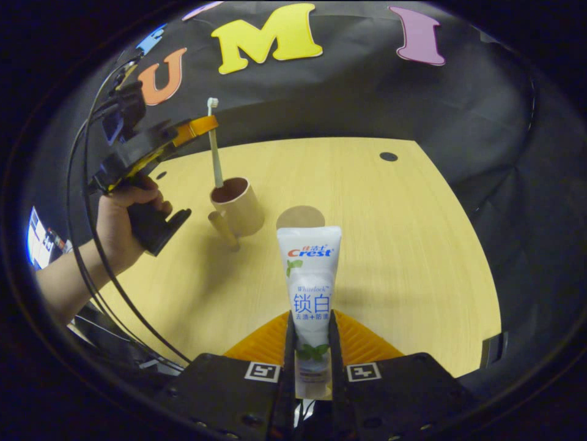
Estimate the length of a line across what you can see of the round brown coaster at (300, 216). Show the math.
Physical size ≈ 8.9 cm
Edges: (278, 217), (323, 215)
Apparent size = √((323 - 278)² + (217 - 215)²) = 45 px
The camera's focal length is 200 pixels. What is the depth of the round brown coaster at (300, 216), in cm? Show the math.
Distance = focal length × physical size / apparent size = 200 × 8.9 / 45 = 39.6 cm
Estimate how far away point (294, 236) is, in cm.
14.0
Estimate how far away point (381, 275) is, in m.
0.289
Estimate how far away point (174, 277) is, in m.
0.296
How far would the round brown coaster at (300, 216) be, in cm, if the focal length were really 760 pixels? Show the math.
Distance = focal length × physical size / apparent size = 760 × 8.9 / 45 = 150.3 cm
